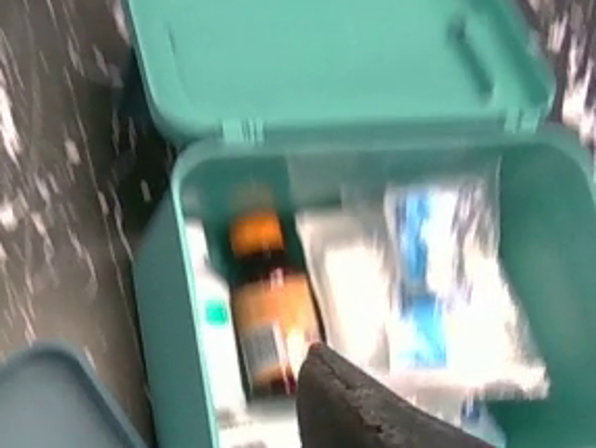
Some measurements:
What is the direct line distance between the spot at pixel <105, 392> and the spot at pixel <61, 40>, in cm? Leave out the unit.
21.9
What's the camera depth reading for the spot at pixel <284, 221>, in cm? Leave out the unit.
46.9
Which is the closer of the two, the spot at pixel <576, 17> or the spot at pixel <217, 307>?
spot at pixel <217, 307>
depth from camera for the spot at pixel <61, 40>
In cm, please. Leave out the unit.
48.9
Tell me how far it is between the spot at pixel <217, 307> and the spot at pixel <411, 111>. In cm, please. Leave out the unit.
14.1
